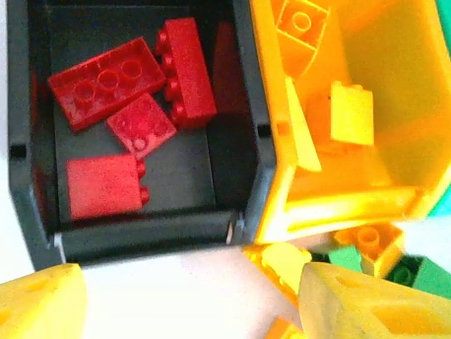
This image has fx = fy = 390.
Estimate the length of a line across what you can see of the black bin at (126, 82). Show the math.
Physical size ~ 11.8 cm
Edge pixels: (7, 86), (260, 79)
Size in pixels = sqrt((260 - 7)**2 + (86 - 79)**2) = 253 px
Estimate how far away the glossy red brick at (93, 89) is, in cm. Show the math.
Physical size ~ 6.3 cm
Edge pixels: (61, 106), (154, 59)
Size in pixels = sqrt((154 - 61)**2 + (106 - 59)**2) = 104 px
Distance from the camera = focal length * physical size / size in pixels = 390 * 6.3 / 104 = 23.6 cm
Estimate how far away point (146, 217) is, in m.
0.210
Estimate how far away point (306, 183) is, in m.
0.269
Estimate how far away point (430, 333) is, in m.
0.066
